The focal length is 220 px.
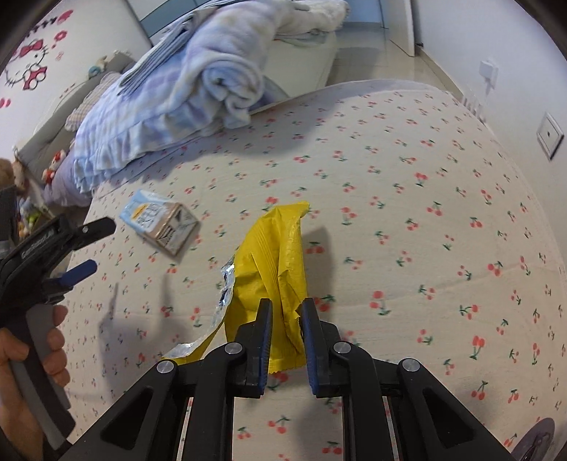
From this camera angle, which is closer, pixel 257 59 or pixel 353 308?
pixel 353 308

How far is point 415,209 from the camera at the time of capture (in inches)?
6.82

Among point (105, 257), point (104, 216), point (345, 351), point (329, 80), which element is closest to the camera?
point (345, 351)

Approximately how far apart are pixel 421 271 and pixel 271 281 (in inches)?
4.46

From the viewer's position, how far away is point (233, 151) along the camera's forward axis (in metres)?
0.291

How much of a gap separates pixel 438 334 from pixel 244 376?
0.136m

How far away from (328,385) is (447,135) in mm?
295

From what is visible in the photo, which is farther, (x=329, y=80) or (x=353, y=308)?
(x=329, y=80)

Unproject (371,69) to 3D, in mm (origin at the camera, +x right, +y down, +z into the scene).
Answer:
(556, -1060, 1102)

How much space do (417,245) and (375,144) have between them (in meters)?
0.129

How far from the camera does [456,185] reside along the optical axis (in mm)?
172

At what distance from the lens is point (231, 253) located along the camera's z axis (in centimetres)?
20.4

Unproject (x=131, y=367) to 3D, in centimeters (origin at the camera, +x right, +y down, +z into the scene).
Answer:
(-16.8, 14.4, 16.9)

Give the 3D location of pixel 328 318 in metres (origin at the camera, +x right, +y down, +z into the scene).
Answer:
(0.032, 0.063, 0.150)

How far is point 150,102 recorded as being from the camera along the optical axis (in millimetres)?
257

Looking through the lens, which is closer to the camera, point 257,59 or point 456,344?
point 456,344

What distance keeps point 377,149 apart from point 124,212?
324 millimetres

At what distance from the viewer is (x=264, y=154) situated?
26.8cm

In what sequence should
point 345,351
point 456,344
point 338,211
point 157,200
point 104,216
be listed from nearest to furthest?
point 345,351 → point 456,344 → point 338,211 → point 157,200 → point 104,216

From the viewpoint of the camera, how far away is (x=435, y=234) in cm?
15.6

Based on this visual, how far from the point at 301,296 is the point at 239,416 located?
0.113m

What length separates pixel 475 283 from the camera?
124mm

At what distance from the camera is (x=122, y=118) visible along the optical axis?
0.286 meters
